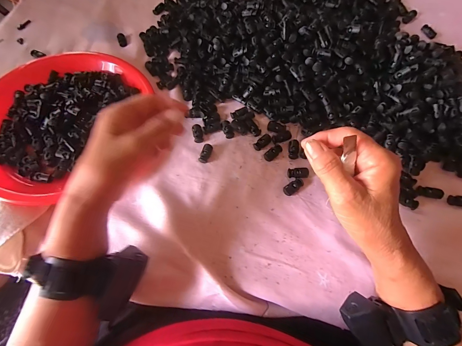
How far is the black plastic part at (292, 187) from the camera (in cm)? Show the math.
Endpoints: (284, 193), (302, 180)
Actual span ≈ 3.0 cm
Span in pixels = √((302 − 284)² + (193 − 180)²) = 22 px
Focal length ≈ 260 px
Distance from the camera = focal length × actual span / span in pixels = 260 × 3.0 / 22 = 35.5 cm
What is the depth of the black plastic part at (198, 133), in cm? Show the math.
Endpoints: (196, 124), (199, 143)
Actual span ≈ 2.9 cm
Span in pixels = √((199 − 196)² + (143 − 124)²) = 19 px
Distance from the camera = focal length × actual span / span in pixels = 260 × 2.9 / 19 = 39.7 cm
